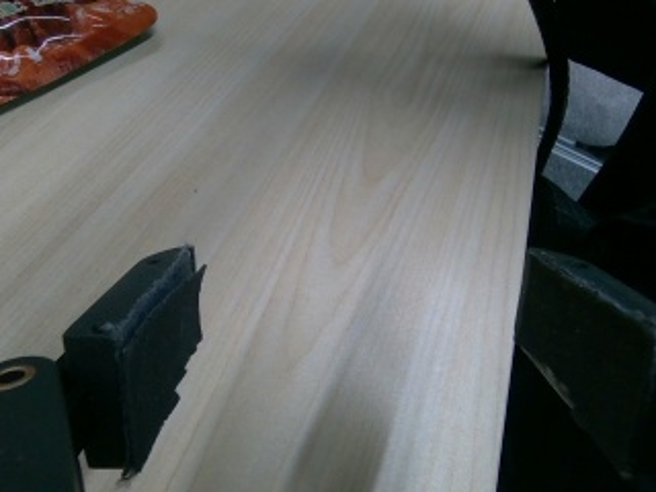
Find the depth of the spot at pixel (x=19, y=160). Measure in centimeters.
14.5
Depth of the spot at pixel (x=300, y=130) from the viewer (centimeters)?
18.4
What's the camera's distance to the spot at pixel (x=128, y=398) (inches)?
2.5
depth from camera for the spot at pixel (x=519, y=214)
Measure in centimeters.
19.0
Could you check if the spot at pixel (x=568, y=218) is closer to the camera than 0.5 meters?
yes
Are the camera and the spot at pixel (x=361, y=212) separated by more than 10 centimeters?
yes
